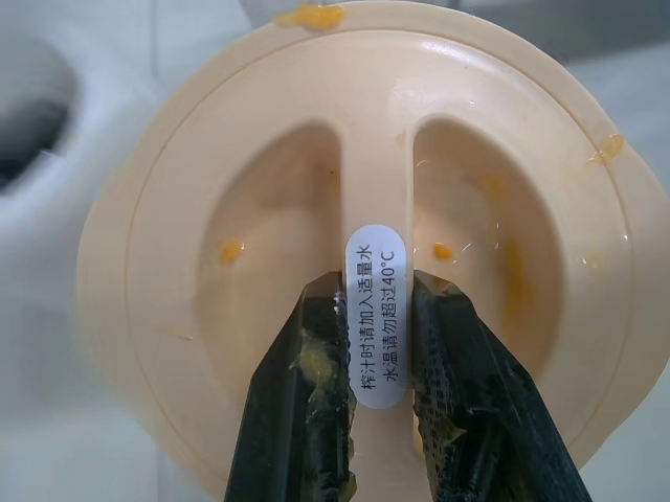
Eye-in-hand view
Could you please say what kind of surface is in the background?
A pale, whitish surface, out of focus
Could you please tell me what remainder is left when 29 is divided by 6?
The remainder is 5.
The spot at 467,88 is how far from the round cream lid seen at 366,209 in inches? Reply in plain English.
Approximately 1.6 in.
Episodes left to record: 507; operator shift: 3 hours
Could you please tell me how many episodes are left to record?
507 episodes
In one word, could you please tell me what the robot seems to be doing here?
Gripping
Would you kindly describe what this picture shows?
A dark two-fingered gripper is holding the central bar of a round, peach-coloured plastic lid-like object that has a white label with Chinese text and bits of orange pulp on it.
